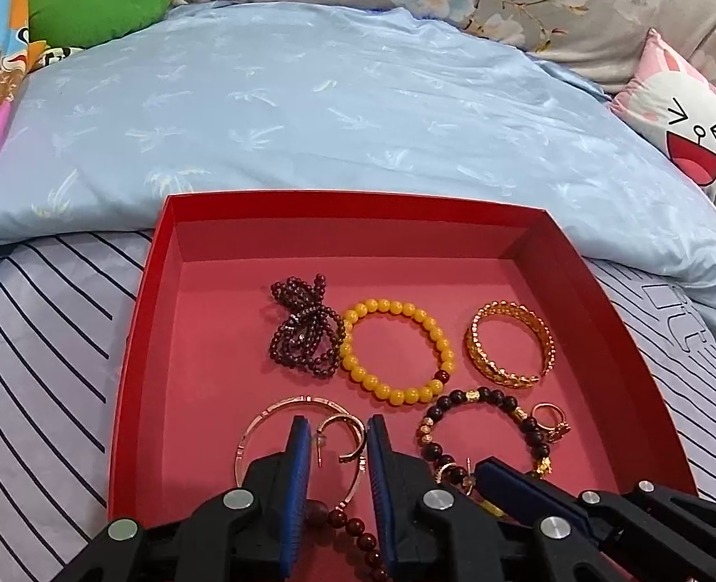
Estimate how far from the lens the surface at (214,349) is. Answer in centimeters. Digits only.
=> 17.9
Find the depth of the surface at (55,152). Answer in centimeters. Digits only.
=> 21.3
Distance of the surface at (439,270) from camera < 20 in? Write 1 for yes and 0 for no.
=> 1
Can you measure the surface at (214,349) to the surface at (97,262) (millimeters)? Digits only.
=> 108
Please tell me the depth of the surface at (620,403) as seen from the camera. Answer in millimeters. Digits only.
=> 170
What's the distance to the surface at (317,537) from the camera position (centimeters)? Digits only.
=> 12.8
